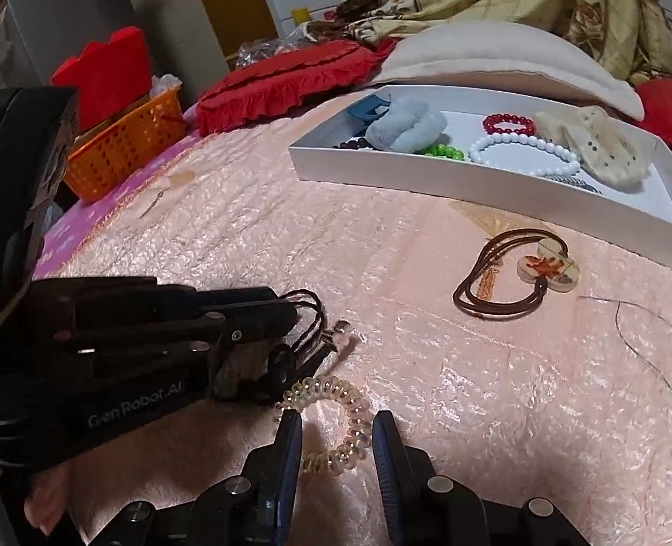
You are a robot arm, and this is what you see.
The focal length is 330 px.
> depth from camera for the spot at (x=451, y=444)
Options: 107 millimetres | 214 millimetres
107 millimetres
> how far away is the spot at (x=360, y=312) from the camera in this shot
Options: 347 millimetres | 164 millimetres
164 millimetres
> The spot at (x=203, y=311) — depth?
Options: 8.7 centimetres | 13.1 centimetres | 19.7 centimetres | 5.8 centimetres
13.1 centimetres
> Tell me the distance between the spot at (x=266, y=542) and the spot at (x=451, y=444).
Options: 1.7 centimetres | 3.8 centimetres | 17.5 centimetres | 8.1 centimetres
8.1 centimetres
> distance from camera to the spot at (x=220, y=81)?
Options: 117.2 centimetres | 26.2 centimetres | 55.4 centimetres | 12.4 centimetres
55.4 centimetres
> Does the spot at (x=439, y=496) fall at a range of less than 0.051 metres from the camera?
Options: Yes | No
No
